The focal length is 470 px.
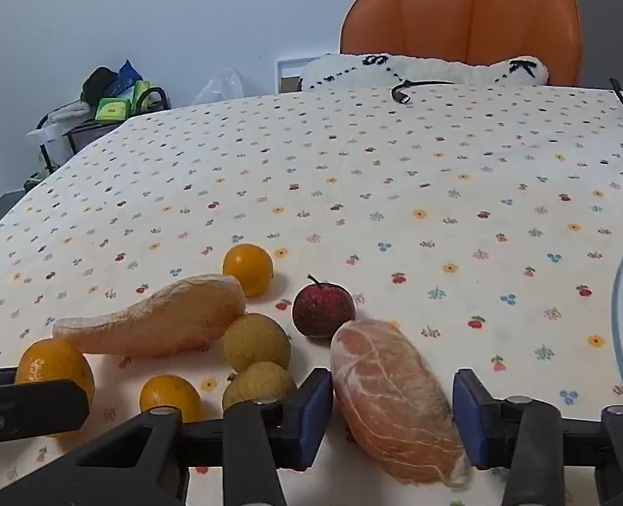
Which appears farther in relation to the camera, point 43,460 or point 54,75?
point 54,75

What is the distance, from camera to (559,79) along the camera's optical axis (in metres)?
0.655

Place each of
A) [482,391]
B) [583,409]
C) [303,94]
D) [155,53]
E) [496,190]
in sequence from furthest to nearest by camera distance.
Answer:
[155,53] > [303,94] > [496,190] > [583,409] > [482,391]

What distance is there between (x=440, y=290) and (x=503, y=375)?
0.181ft

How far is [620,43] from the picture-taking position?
1313 millimetres

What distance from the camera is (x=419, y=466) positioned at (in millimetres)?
118

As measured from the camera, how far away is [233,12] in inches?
62.80

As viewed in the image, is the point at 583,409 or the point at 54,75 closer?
the point at 583,409

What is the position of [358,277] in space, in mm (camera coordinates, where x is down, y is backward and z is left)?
(12, -226, -23)

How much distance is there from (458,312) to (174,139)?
35.6cm

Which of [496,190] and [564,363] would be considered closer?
[564,363]

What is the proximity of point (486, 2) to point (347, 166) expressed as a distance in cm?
66.3

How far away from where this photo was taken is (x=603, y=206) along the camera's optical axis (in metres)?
0.241

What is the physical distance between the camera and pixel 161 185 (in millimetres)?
361

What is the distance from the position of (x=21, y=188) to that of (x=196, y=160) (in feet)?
8.128

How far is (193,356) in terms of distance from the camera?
0.660 feet

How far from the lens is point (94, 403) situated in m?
0.187

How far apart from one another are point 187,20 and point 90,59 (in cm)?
52.7

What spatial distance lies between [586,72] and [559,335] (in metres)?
1.687

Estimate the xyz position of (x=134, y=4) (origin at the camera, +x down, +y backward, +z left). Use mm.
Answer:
(-996, -1627, 763)

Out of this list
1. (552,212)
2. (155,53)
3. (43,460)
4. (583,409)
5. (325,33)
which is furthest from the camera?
(155,53)

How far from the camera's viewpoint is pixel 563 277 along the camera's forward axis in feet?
0.655

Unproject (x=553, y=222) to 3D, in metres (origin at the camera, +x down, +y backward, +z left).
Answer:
(-0.018, -0.237, -0.134)
